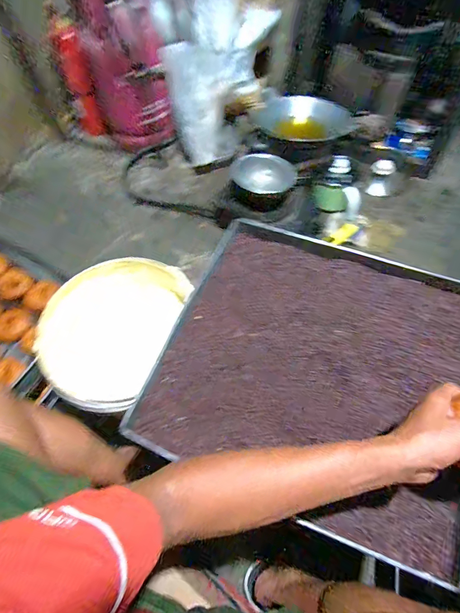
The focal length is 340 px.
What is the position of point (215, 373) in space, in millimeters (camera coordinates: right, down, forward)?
(-25, 112, 563)

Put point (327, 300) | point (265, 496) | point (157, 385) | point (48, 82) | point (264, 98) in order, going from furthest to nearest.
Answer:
point (264, 98) → point (48, 82) → point (327, 300) → point (157, 385) → point (265, 496)

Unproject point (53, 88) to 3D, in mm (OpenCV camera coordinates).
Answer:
(-625, -770, 1195)

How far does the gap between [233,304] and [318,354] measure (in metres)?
0.175

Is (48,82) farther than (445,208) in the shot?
No

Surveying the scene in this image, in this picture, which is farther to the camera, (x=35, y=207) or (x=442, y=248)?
(x=442, y=248)

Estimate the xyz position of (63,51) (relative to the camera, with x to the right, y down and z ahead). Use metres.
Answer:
(-0.558, -0.856, 1.133)

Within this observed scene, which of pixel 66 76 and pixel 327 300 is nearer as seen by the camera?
pixel 327 300

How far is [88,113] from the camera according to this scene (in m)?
1.316

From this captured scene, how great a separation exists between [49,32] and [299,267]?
1.146 meters

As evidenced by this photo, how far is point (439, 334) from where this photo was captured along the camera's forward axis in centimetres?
58.2

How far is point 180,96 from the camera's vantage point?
1353 millimetres

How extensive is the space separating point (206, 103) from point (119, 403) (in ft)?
4.030

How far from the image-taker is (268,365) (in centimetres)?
58.2

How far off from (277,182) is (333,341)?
0.785 metres

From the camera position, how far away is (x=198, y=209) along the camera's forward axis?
4.262ft

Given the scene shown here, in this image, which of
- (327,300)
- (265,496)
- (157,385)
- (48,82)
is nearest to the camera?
(265,496)

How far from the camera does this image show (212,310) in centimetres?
60.8

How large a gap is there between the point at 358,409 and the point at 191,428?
0.262 meters

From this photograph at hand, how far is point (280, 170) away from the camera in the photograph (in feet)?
3.911

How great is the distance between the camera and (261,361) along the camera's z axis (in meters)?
0.584

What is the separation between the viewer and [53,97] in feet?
4.024

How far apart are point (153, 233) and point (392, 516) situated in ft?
3.768
